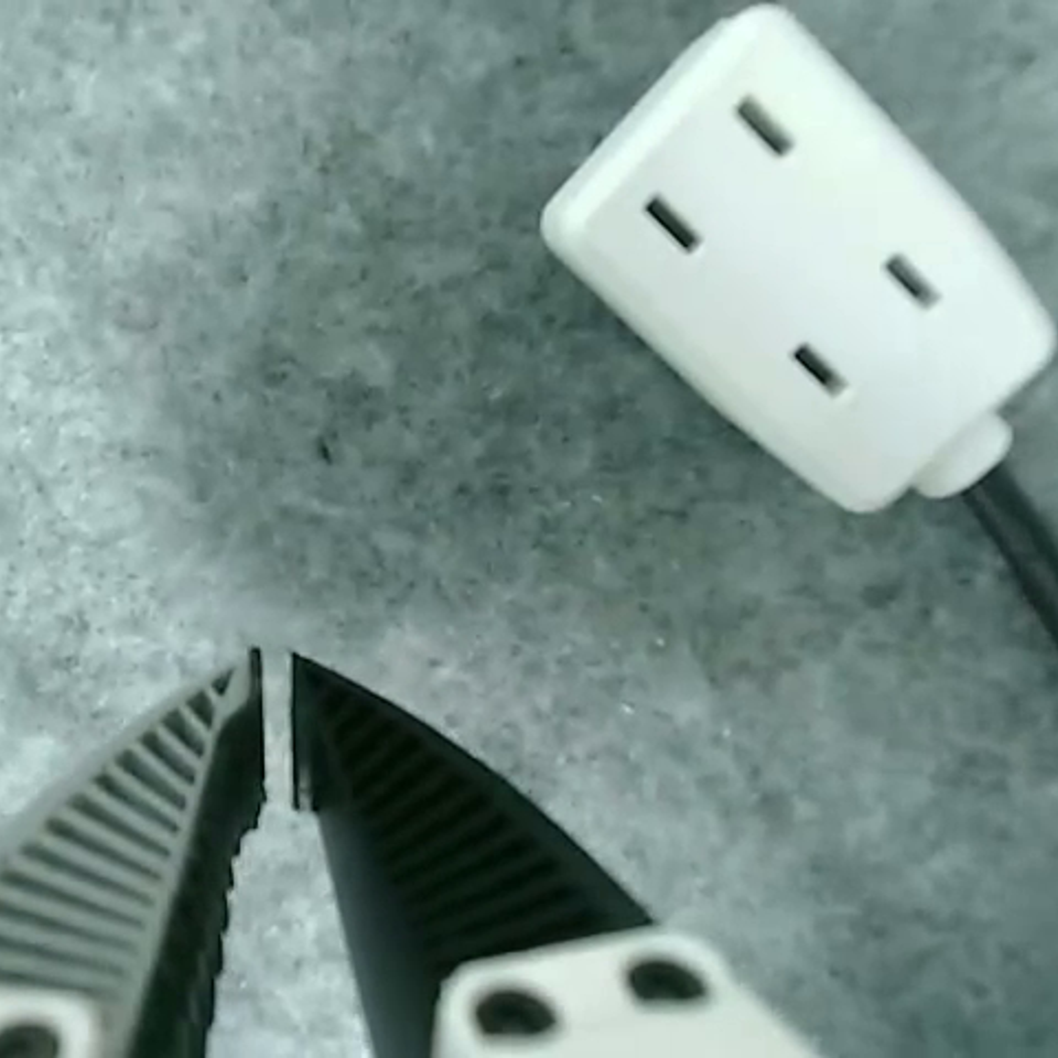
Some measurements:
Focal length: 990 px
* **the white outlet socket block @ (807, 254) measured length:** 5.6 centimetres.
